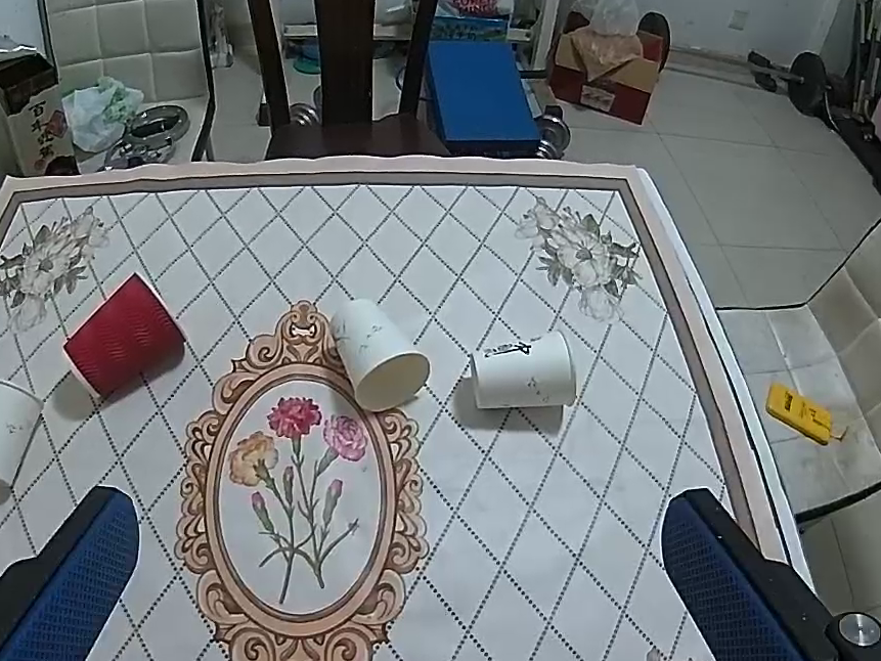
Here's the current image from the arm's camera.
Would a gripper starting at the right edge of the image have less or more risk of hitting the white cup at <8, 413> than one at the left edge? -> less
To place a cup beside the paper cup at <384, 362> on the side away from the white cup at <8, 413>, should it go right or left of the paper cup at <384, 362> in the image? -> right
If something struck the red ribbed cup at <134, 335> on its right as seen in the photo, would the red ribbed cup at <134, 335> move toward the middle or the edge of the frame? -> the edge
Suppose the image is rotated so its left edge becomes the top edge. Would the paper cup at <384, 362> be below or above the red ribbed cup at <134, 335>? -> below
